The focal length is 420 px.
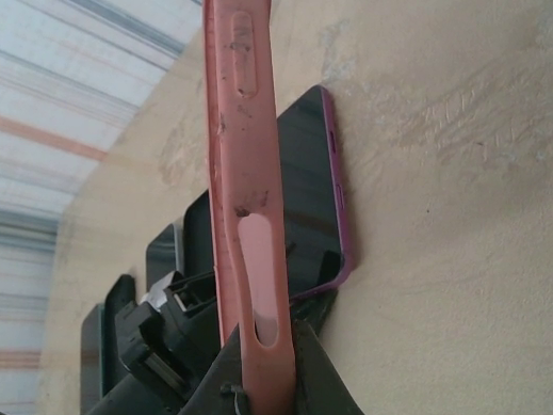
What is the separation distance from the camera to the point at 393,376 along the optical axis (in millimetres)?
216

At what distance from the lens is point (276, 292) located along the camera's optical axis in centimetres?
7.3

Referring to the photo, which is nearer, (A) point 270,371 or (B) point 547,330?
(A) point 270,371

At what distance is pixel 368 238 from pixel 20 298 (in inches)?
31.76

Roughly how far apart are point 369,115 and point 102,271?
46.5cm

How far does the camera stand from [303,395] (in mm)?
69

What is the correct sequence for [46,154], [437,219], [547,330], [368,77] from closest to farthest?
[547,330] → [437,219] → [368,77] → [46,154]

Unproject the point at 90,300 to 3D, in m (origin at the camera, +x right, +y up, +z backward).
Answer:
(-0.268, -0.133, -0.599)

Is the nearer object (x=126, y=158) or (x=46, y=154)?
(x=126, y=158)

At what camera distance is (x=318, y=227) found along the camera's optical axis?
271 millimetres

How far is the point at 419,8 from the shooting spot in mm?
257

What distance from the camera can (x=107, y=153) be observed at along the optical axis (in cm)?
70.5

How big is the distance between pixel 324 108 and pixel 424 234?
0.117m

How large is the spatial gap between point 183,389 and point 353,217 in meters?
0.137

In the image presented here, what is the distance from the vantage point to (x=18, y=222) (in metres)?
0.838

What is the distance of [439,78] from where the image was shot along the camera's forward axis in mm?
235

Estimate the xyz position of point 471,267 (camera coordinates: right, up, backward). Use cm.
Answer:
(9.2, -2.8, -19.8)

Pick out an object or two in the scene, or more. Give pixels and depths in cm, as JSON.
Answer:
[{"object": "pink phone case", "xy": [241, 139], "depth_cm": 7.3}, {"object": "purple case", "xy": [309, 192], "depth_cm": 28.4}, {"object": "beige desk", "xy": [464, 160], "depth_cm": 21.3}]
